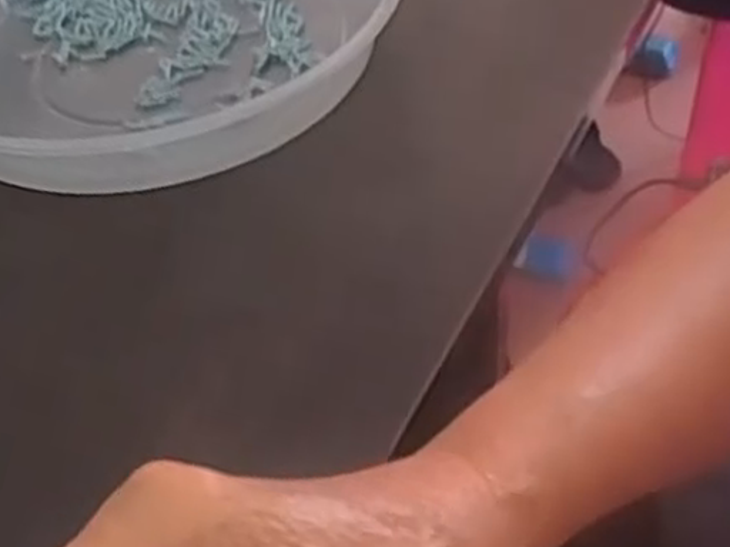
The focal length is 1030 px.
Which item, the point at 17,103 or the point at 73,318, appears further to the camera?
the point at 17,103

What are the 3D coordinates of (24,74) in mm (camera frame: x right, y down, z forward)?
(-161, -94, 476)

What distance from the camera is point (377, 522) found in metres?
0.220

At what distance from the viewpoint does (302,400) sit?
336mm

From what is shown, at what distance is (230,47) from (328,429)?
21.5cm

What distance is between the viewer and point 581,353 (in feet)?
0.902

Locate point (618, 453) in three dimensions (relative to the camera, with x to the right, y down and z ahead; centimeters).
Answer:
(6.2, 4.4, 26.3)

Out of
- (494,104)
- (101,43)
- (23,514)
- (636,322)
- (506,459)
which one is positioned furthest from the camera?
(101,43)

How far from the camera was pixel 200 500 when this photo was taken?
0.680 ft

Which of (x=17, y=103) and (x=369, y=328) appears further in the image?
(x=17, y=103)

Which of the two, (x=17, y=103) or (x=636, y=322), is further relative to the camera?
(x=17, y=103)

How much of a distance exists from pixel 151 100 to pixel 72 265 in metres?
0.108

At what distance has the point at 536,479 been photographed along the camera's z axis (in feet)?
0.801

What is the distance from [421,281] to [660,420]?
11.4cm

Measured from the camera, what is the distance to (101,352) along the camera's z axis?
0.350m

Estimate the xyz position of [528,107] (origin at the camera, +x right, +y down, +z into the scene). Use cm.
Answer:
(6.7, -6.9, 43.5)

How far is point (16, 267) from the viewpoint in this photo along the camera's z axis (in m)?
0.378

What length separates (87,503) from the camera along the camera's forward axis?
332 millimetres

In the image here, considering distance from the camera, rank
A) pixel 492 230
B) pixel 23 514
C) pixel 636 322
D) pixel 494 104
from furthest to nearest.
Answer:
1. pixel 494 104
2. pixel 492 230
3. pixel 23 514
4. pixel 636 322

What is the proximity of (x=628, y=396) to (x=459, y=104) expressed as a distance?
19.9 centimetres

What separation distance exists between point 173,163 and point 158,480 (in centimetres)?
21.8

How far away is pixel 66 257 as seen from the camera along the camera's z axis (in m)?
0.375

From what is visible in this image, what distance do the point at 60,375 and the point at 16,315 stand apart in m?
0.034
